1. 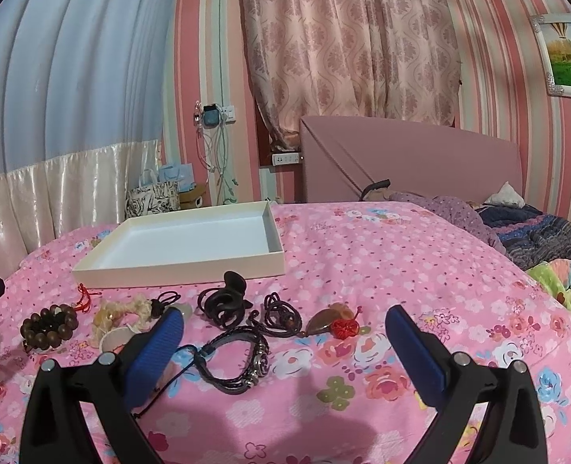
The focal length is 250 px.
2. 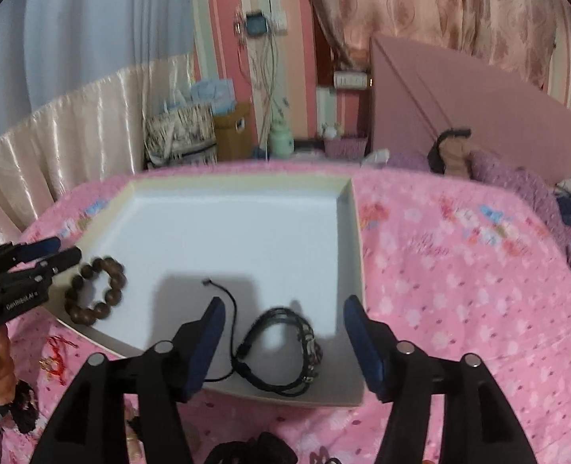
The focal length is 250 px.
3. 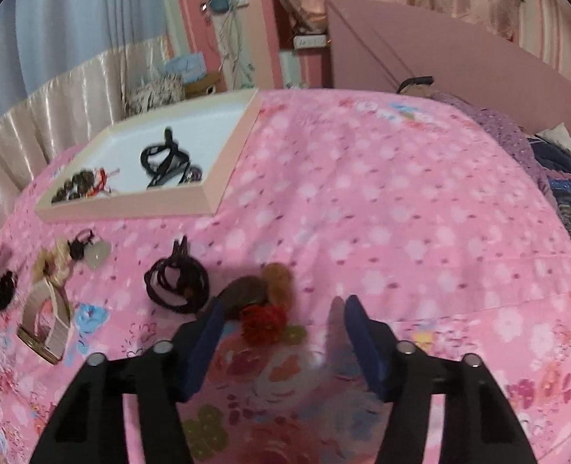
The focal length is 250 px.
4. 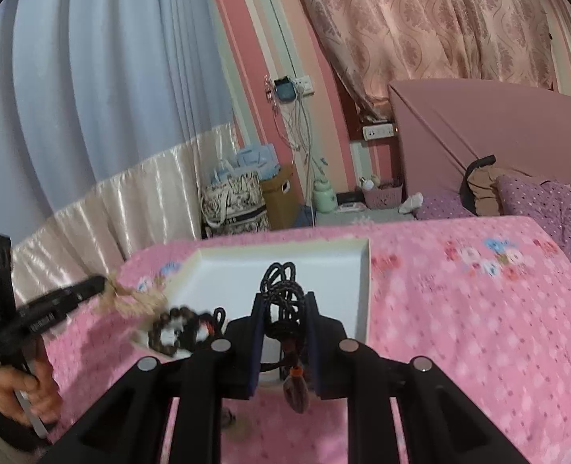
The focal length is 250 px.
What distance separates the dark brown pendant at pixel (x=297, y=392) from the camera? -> 10.3 centimetres.
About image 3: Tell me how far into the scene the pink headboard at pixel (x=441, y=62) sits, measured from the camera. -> 74.5 centimetres.
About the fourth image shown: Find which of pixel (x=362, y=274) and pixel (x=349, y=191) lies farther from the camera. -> Pixel (x=349, y=191).
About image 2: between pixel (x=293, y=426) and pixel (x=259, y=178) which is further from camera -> Pixel (x=259, y=178).
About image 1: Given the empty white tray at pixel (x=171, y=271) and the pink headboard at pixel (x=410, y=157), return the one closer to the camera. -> The empty white tray.
